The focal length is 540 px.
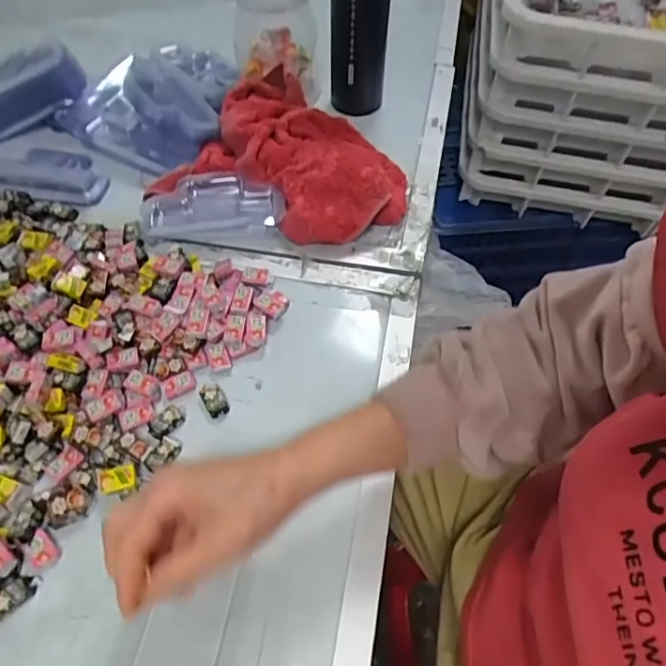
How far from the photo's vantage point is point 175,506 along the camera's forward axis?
300 mm

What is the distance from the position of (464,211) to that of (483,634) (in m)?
0.667

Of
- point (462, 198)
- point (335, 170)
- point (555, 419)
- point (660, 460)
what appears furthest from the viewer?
point (462, 198)

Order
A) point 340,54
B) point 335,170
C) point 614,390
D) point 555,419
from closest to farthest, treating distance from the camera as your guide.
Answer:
point 614,390, point 555,419, point 335,170, point 340,54

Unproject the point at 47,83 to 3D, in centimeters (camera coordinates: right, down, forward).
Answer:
(-32.0, -27.9, 60.3)

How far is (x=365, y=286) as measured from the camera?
20.39 inches

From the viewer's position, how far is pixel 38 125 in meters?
0.634

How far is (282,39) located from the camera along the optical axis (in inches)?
25.99

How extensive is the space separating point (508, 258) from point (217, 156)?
1.896 ft

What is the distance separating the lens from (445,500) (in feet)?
1.610

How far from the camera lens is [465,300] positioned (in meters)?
0.612

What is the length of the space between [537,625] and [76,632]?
0.974ft

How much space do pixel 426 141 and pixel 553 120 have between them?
0.772 ft

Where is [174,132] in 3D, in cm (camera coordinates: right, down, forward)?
(-17.4, -21.9, 59.0)

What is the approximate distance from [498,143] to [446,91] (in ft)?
0.354

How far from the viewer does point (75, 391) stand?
0.433 metres

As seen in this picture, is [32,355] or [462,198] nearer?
[32,355]

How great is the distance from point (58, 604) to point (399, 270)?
1.267 feet

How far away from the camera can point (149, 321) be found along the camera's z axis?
474mm

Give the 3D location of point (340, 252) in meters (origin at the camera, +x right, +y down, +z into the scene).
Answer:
(0.008, -0.079, 0.532)

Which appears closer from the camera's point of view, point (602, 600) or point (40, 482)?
point (602, 600)

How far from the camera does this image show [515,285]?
0.994 meters

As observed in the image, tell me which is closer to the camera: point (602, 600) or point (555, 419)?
point (602, 600)
